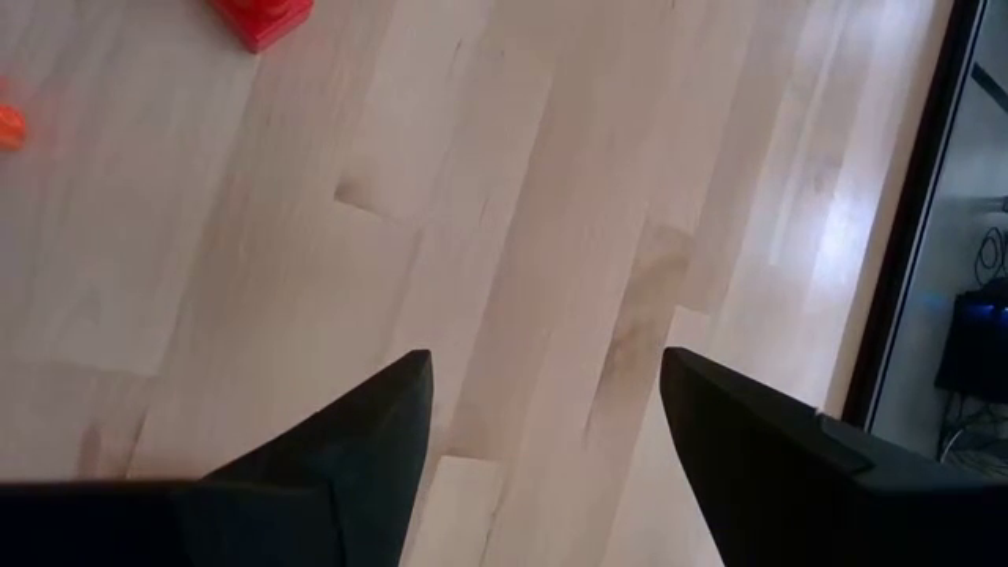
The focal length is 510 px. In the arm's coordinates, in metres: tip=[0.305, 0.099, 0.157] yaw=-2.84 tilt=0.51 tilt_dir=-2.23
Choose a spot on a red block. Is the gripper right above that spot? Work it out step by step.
Red block: pixel (257, 29)
Going straight down, the gripper lands at: (381, 296)
Offset right in the picture ≈ -0.055 m
Offset up in the picture ≈ 0.113 m
Picture right, in the arm's axes = (cos(yaw), sin(yaw)) = (cos(-2.84), sin(-2.84)) = (-0.955, -0.297)
Picture up, in the arm's axes = (-sin(yaw), cos(yaw)) = (0.297, -0.955)
Move = offset right × picture right + offset up × picture up = -0.055 × (-0.955, -0.297) + 0.113 × (0.297, -0.955) = (0.086, -0.092) m
Goal = tip + move = (0.305, 0.099) + (0.086, -0.092) = (0.391, 0.007) m
Length of the move = √(0.086² + (-0.092)²) = 0.126 m
Lined up (within 0.02 m)? 0.126 ≥ 0.02, so no
